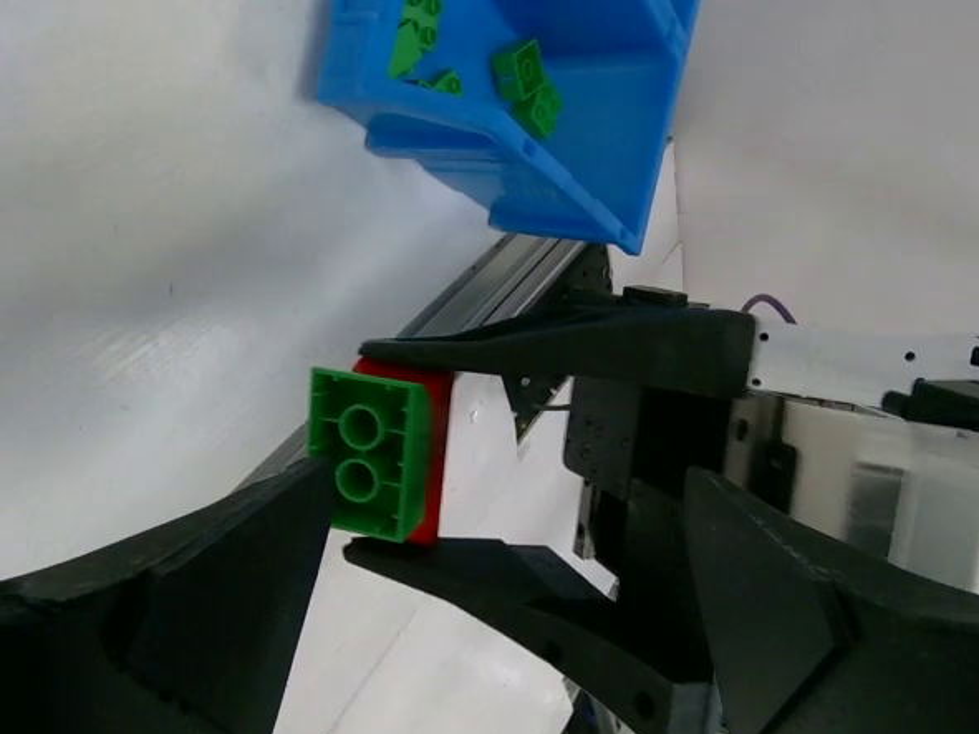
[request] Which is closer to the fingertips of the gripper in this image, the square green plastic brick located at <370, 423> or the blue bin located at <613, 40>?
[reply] the square green plastic brick
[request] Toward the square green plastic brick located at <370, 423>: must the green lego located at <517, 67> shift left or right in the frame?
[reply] left
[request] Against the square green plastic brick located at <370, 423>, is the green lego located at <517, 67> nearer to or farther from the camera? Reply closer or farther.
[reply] farther
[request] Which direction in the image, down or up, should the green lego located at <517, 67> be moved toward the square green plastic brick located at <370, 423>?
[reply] down
